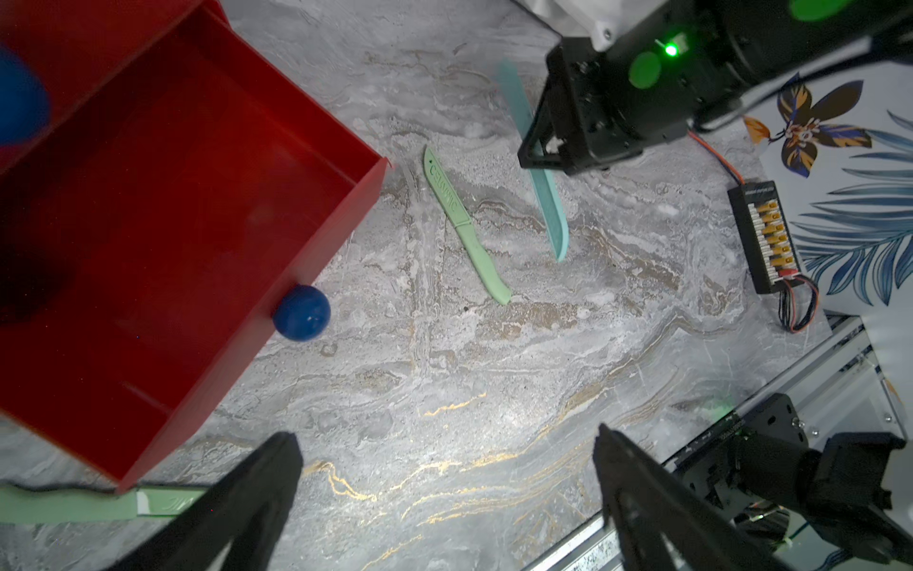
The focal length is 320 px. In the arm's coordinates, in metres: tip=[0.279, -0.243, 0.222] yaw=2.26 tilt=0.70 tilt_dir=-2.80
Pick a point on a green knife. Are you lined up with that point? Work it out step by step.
Green knife: at (442, 187)
Going straight down, the gripper lands at: (388, 371)
Error right in the picture: about 0.050 m
Error up in the picture: about 0.170 m
Picture right, in the arm's axes = (cos(yaw), sin(yaw)) = (cos(2.26), sin(2.26)) = (-0.636, 0.772)
Picture up, in the arm's axes = (-sin(yaw), cos(yaw)) = (-0.772, -0.636)
Move = error right * picture right + error up * picture up = 0.050 * (-0.636, 0.772) + 0.170 * (-0.772, -0.636) = (-0.163, -0.070) m
Target = tip + move = (0.279, -0.243) + (-0.163, -0.070) = (0.116, -0.313) m
Length of the move = sqrt((-0.163)^2 + (-0.070)^2) = 0.177 m
Lined up (within 0.02 m)? 0.177 >= 0.02, so no
